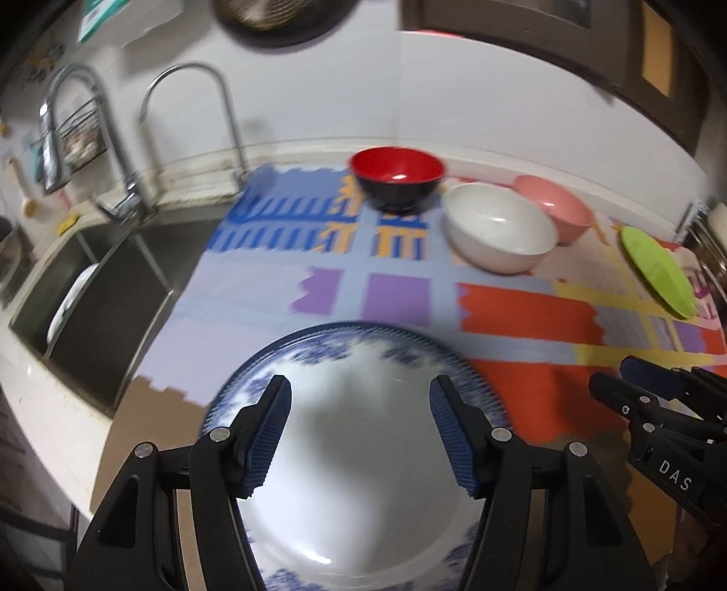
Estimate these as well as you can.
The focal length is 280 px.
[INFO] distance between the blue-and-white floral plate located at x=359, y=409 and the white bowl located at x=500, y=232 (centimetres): 25.5
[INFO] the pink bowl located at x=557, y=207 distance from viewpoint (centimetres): 31.4
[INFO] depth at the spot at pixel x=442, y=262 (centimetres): 27.3
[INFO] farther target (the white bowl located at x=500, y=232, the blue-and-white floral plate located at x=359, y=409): white bowl
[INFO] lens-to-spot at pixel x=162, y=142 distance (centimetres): 37.4
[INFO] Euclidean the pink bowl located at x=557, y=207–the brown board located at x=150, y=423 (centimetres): 54.3
